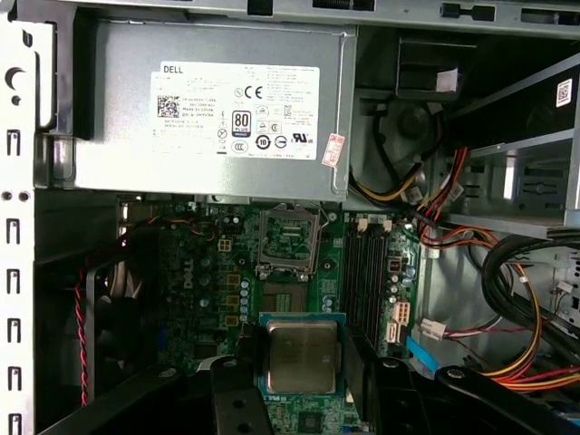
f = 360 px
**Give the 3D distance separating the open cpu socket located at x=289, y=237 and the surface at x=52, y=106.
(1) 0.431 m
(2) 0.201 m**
(2)

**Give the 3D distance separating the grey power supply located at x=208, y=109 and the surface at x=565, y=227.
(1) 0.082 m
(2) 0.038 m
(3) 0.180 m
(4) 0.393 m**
(3)

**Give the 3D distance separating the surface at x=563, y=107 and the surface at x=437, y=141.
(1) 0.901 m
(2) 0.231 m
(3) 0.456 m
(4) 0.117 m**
(4)

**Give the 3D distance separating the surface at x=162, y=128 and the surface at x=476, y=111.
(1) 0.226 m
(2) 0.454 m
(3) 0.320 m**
(1)

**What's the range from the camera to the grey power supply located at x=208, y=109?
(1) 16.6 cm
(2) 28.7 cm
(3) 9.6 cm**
(1)

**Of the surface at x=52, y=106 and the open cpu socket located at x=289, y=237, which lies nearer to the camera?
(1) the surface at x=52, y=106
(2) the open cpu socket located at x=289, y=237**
(1)

